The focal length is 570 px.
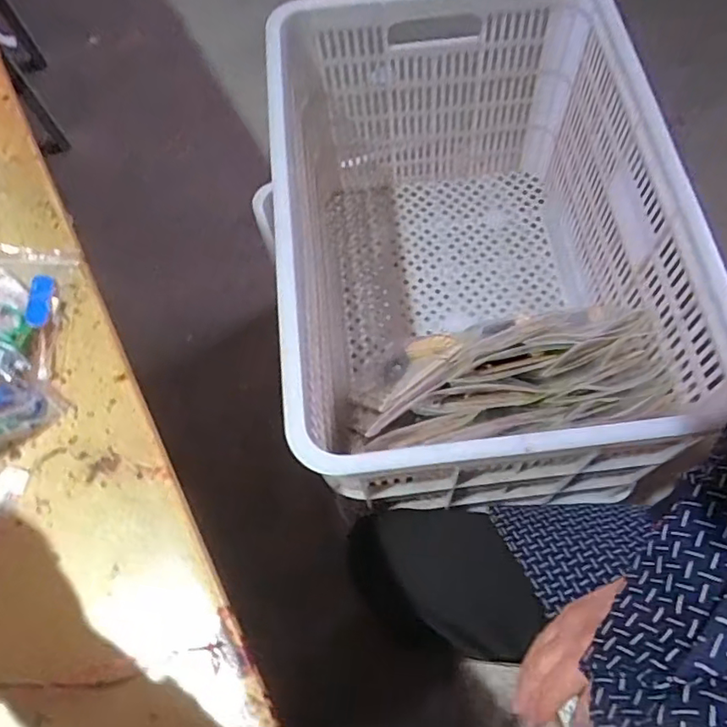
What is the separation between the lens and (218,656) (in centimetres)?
32.9

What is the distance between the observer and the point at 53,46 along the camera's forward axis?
1496 millimetres

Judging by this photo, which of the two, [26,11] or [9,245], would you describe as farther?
[26,11]

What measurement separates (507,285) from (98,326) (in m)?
0.62

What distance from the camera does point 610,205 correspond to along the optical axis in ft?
2.35

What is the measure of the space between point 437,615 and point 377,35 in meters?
0.69

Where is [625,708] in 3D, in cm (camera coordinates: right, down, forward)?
(12.0, 15.7, 24.1)

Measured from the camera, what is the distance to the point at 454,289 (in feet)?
2.90

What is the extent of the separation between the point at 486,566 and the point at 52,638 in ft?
1.22

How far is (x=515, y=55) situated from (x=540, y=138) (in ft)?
0.46

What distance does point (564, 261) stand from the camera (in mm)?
866

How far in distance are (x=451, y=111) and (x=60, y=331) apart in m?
0.67

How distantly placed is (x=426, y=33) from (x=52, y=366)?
24.68 inches

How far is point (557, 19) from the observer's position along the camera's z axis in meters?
0.74

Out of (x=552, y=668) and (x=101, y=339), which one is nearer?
(x=552, y=668)

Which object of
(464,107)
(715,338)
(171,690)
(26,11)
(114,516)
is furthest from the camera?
(26,11)

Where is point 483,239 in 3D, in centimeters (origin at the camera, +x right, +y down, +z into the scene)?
(19.7, -20.0, 91.9)

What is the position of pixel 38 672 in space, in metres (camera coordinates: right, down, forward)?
(-0.186, 0.178, 0.333)

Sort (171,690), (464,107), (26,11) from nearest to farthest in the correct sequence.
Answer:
(171,690), (464,107), (26,11)

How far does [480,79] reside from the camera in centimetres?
82.2

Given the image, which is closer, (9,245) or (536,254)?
(9,245)

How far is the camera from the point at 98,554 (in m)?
0.36

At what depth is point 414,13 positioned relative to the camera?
2.426 ft
